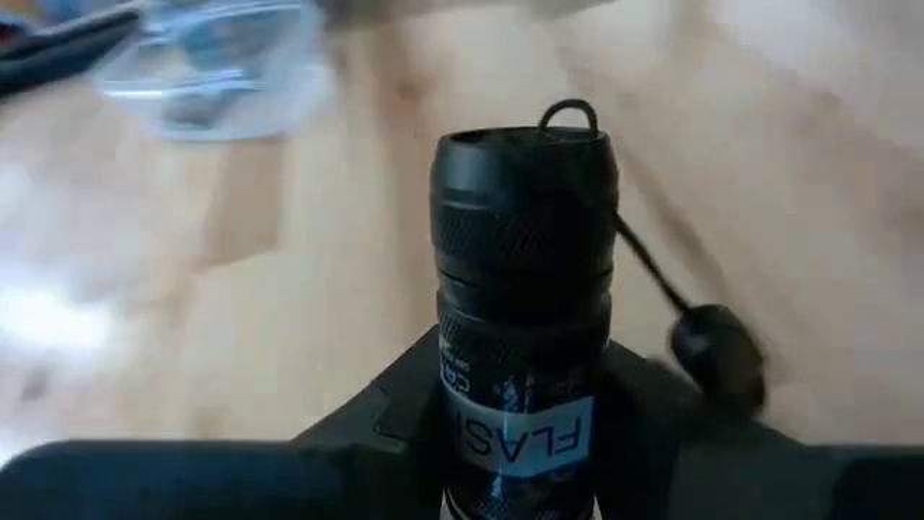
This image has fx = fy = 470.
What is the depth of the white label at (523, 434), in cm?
7.6
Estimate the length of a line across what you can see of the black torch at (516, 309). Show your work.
Real span: about 2.7 cm
Edge pixels: (438, 309), (609, 309)
Apparent span = 609 - 438 = 171 px
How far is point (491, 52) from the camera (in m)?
0.304
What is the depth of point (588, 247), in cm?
6.7
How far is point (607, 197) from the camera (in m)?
0.068
